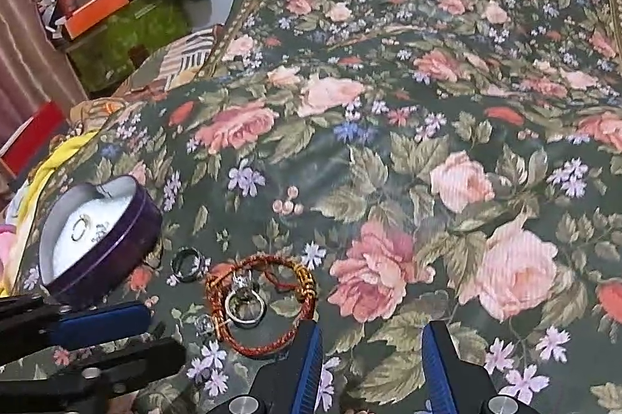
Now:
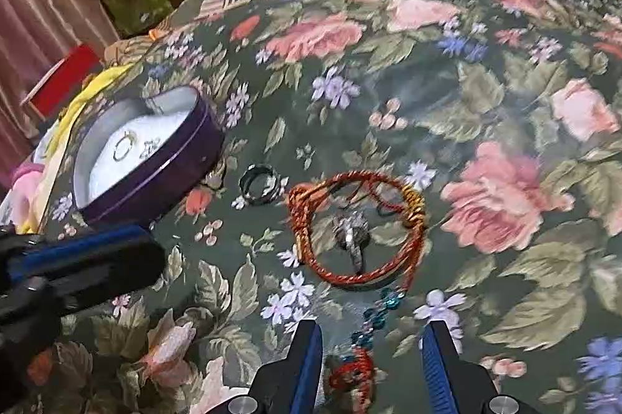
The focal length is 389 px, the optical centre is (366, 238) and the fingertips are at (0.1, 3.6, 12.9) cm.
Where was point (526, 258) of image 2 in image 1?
[389, 326]
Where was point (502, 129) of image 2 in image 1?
[384, 208]
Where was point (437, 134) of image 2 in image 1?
[328, 217]
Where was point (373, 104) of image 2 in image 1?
[277, 192]
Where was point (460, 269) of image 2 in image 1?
[338, 336]
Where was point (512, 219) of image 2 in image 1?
[384, 291]
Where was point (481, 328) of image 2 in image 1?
[348, 385]
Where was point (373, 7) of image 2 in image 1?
[288, 91]
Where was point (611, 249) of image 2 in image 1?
[458, 317]
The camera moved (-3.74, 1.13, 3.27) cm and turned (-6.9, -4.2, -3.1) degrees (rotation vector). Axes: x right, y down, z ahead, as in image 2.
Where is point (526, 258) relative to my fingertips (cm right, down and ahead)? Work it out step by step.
Match in image 1: (389, 326)
Lens distortion: too large to triangulate
Estimated depth ~ 13.2 cm
Right of the camera ~ 5.8 cm
Down from the camera ~ 0.7 cm
From the fingertips = (right, down, depth) - fingertips = (5.8, 0.7, 13.2) - (0.1, 3.6, 12.9) = (5.7, -2.9, 0.3) cm
Between the fingers? no
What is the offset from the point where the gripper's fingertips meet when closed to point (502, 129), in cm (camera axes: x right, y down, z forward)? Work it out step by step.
Match in image 1: (384, 208)
Lens distortion: too large to triangulate
Estimated depth ~ 16.7 cm
Right of the camera ~ 6.3 cm
Down from the camera ~ -5.0 cm
From the fingertips = (right, down, depth) - fingertips = (6.3, -5.0, 16.7) - (0.1, 3.6, 12.9) = (6.2, -8.6, 3.8) cm
Between the fingers? no
